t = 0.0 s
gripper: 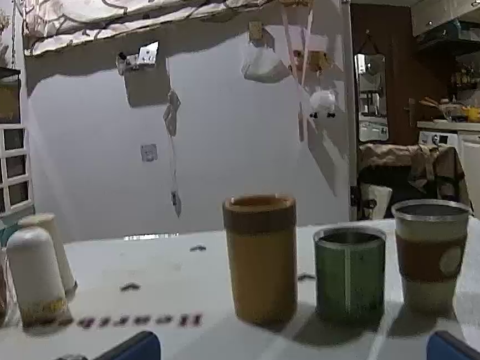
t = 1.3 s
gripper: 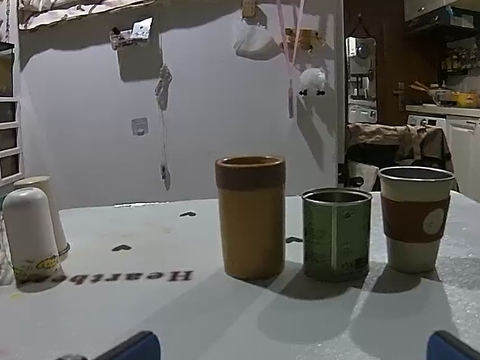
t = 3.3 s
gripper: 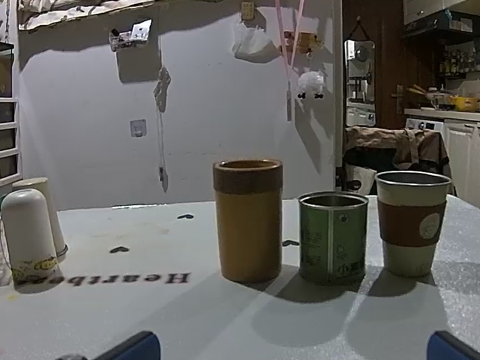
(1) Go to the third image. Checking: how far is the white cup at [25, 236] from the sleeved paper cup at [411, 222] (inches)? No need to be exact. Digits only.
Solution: 17
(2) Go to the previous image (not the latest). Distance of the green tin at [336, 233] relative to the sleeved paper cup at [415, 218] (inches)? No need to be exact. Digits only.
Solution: 3
